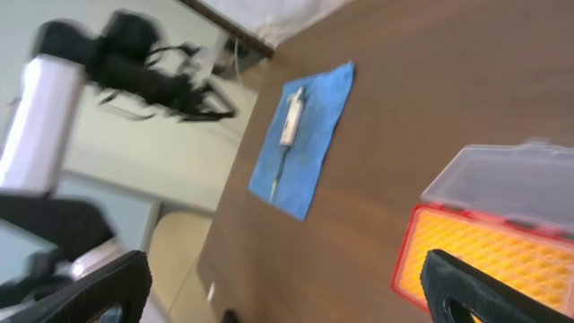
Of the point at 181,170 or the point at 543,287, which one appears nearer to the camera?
the point at 543,287

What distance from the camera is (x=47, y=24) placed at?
1.373 ft

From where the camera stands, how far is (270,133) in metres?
0.799

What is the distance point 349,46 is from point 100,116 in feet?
5.216

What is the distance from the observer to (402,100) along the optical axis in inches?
16.77

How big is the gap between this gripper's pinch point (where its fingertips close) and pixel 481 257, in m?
0.196

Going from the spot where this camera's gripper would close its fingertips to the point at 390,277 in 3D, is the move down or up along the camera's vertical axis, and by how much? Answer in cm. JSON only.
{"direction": "down", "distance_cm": 10.4}

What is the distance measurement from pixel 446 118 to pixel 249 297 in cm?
49.4

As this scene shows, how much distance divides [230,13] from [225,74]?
69.4 centimetres

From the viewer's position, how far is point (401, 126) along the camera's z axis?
1.346 ft

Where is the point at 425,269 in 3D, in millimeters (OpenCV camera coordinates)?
(48, 36, 100)

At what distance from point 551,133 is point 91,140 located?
1.912 metres

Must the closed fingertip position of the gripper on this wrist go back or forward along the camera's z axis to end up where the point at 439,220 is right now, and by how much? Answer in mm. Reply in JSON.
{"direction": "forward", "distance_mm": 159}

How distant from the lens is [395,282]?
10.81 inches

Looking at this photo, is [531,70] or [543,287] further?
[531,70]

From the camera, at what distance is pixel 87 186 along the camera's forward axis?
1.564m

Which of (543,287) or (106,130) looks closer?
(543,287)

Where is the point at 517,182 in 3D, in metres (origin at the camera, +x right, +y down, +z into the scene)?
(0.211, 0.017, 0.263)

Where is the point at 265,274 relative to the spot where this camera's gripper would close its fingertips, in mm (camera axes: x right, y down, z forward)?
(-40, 189, 486)

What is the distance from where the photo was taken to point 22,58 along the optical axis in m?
1.297

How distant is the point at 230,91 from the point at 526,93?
5.710 feet

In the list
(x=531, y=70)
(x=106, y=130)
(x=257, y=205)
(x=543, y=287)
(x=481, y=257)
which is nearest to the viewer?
(x=543, y=287)

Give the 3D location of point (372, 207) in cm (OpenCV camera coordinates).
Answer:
(12.1, 6.0, 40.6)

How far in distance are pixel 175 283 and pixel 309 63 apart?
1.238 metres

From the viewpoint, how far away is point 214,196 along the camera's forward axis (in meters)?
1.951

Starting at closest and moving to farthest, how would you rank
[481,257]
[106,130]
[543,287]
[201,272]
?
[543,287] < [481,257] < [201,272] < [106,130]

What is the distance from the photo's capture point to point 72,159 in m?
1.586
